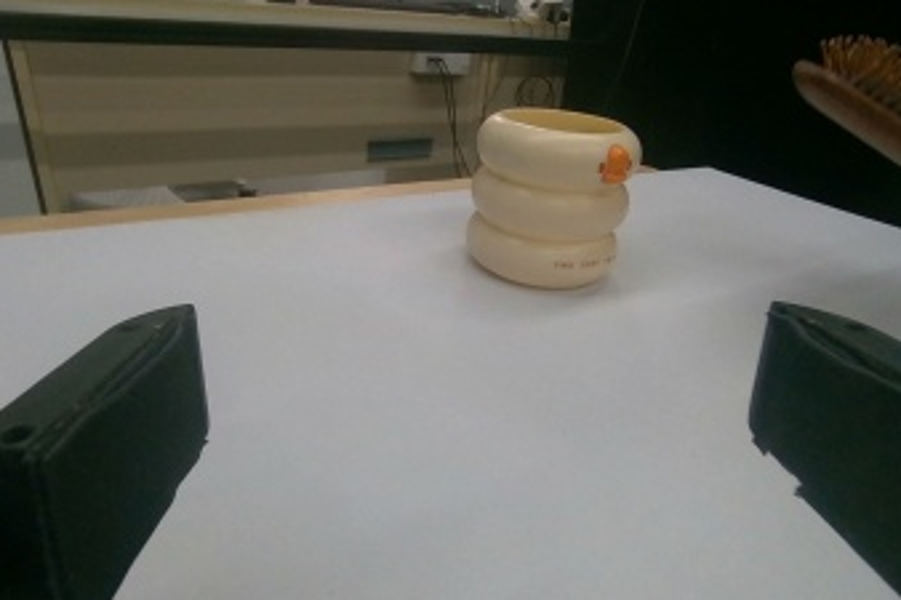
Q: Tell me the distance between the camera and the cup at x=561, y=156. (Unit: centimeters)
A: About 33.0cm
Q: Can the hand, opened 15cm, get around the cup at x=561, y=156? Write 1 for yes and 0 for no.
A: 1
